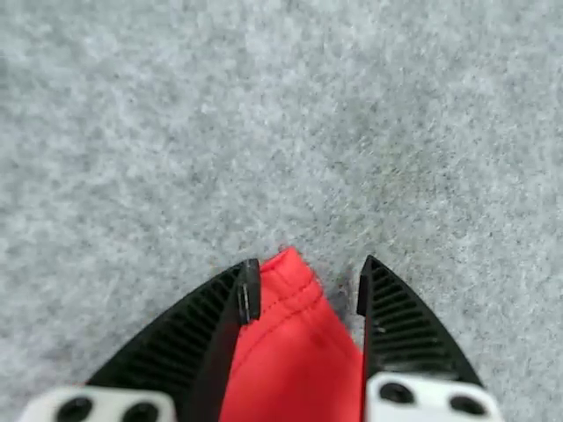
### Give me the depth of point column 421, row 163. Reply in plain English.
13.2 cm, roughly.

### Give me the depth of the red cloth at column 295, row 351. Reply in plain English.
12.5 cm, roughly.

### Give me the depth of point column 521, row 34. Reply in plain English.
13.4 cm, roughly.

### Give me the depth of point column 171, row 256. Reply in plain English.
11.2 cm, roughly.

### Give me the depth of point column 352, row 357. Reply in plain English.
13.0 cm, roughly.

